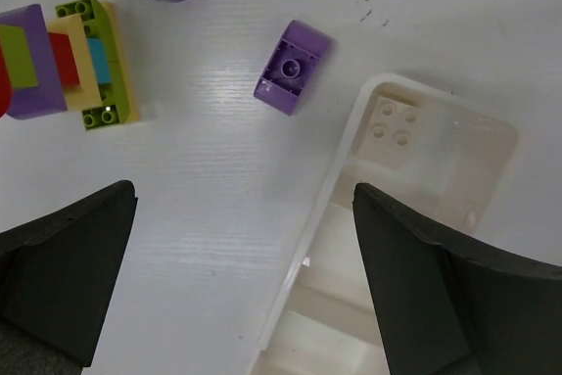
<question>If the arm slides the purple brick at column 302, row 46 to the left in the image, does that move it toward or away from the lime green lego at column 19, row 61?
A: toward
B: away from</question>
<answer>A</answer>
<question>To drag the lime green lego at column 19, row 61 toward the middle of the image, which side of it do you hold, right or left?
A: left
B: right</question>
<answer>B</answer>
